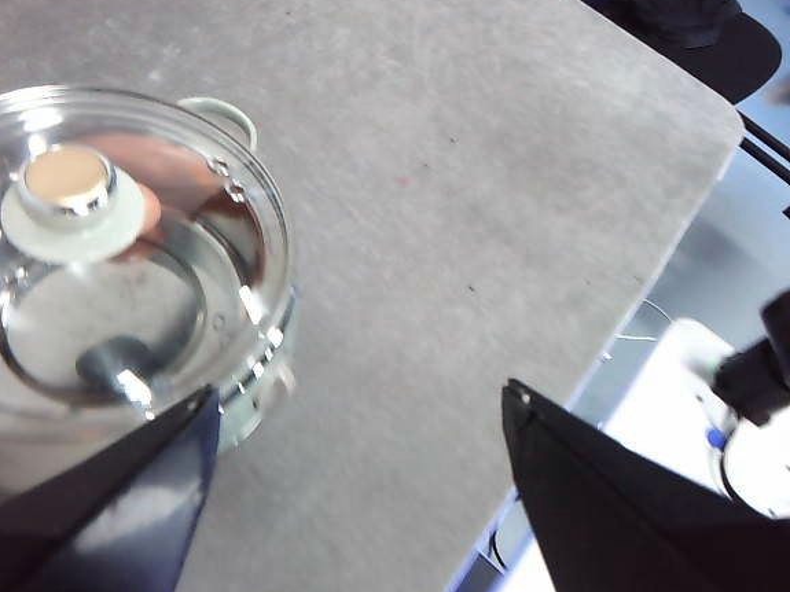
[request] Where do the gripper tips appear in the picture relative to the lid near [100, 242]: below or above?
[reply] Below
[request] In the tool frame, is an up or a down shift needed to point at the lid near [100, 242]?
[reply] Down
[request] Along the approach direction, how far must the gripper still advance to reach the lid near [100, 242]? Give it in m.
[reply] 0.192 meters
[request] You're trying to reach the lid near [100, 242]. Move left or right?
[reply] Left
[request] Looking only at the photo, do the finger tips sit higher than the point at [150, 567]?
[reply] Yes
